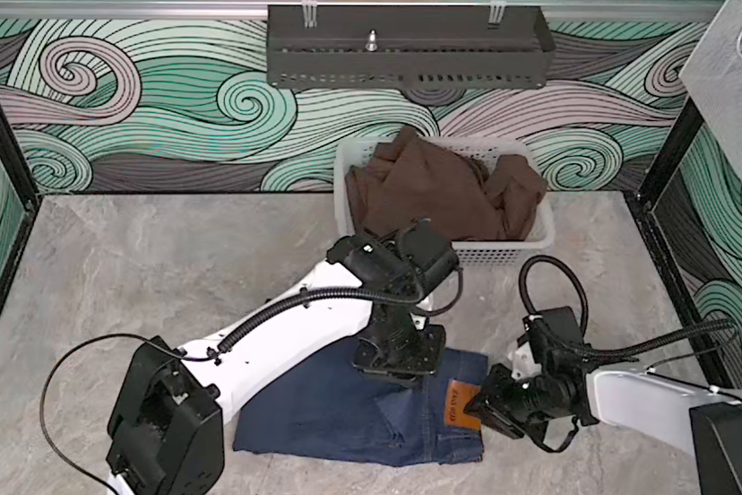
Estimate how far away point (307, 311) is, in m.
0.573
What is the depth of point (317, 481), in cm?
89.2
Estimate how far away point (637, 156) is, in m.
1.243
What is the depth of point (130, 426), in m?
0.547
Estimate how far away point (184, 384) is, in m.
0.549
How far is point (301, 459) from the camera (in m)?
0.907
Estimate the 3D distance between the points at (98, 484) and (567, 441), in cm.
52.4
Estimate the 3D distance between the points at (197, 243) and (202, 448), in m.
0.699
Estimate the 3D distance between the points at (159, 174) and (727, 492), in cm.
103.0
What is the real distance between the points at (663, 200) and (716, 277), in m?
0.226
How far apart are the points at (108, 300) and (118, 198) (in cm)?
25.3
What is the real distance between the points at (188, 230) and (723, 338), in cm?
93.4
